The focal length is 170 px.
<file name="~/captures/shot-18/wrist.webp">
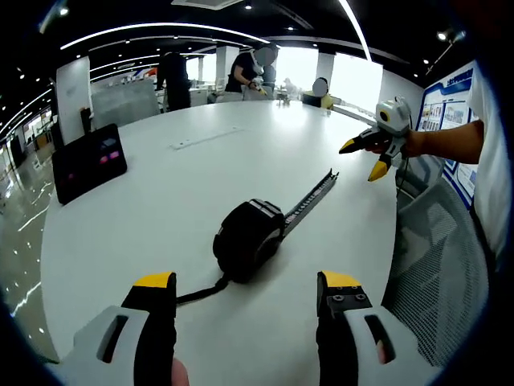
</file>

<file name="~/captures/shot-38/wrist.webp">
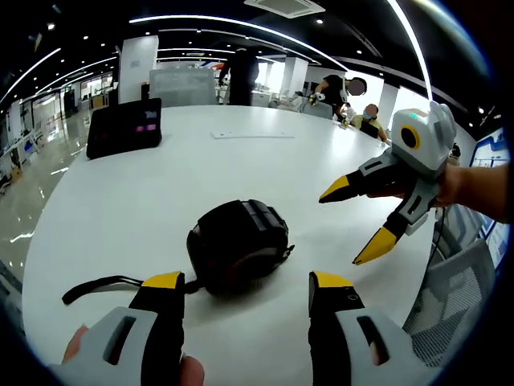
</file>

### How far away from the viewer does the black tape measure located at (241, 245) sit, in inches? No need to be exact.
4in

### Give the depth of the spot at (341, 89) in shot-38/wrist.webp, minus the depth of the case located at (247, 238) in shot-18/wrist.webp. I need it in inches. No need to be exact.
45in

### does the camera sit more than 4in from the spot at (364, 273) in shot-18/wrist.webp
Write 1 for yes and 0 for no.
1

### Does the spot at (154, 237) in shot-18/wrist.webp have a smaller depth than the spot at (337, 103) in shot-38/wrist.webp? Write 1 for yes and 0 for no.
1

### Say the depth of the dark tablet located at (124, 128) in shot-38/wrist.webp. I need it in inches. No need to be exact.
13in

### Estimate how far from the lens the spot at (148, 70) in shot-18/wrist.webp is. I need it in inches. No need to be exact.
158in

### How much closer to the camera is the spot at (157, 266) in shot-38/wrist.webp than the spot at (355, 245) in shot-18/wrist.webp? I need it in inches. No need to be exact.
3in

